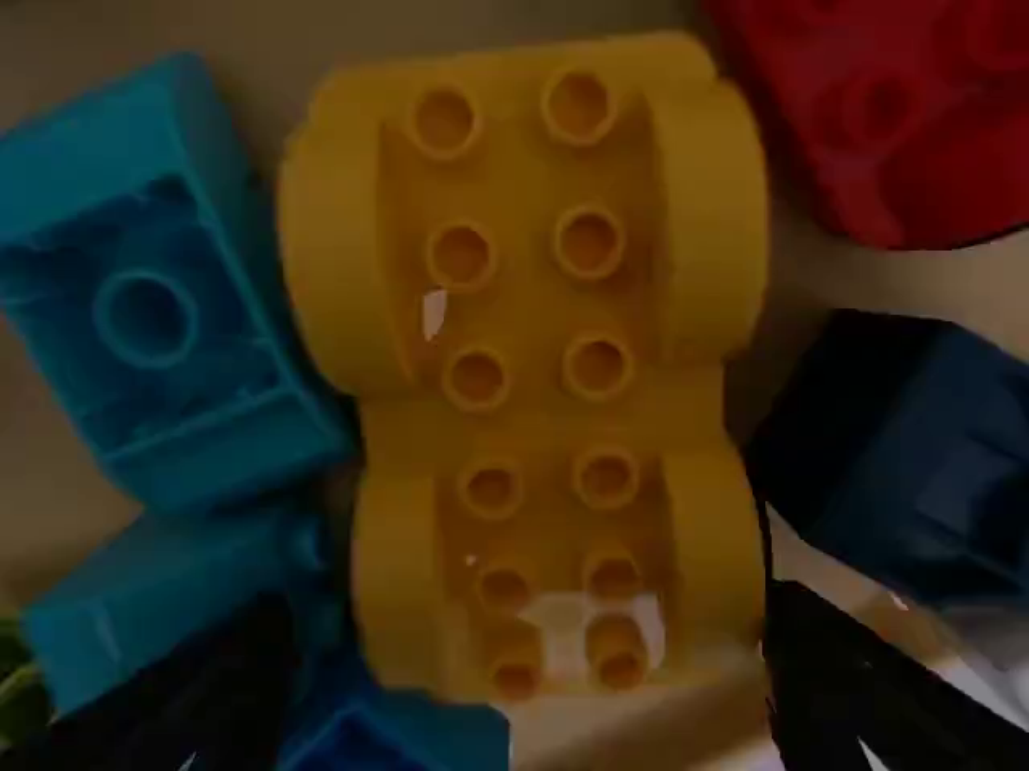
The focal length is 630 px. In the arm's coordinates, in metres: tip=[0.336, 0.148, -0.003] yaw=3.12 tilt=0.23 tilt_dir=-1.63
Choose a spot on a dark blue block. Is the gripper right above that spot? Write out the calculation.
Dark blue block: pixel (917, 450)
Spot straight below the gripper: (531, 619)
Gap right in the image ≈ 0.049 m
Gap up in the image ≈ 0.030 m
Image right, in the arm's axes = (cos(yaw), sin(yaw)) = (cos(3.12), sin(3.12)) = (-1.000, 0.022)
Image up, in the arm's axes = (-sin(yaw), cos(yaw)) = (-0.022, -1.000)
Move = gap right × image right + gap up × image up = 0.049 × (-1.000, 0.022) + 0.030 × (-0.022, -1.000) = (-0.050, -0.029) m
Target = tip + move = (0.336, 0.148) + (-0.050, -0.029) = (0.286, 0.119) m
Distance to move = √((-0.050)² + (-0.029)²) = 0.058 m
Lined up (within 0.02 m)? 0.058 ≥ 0.02, so no
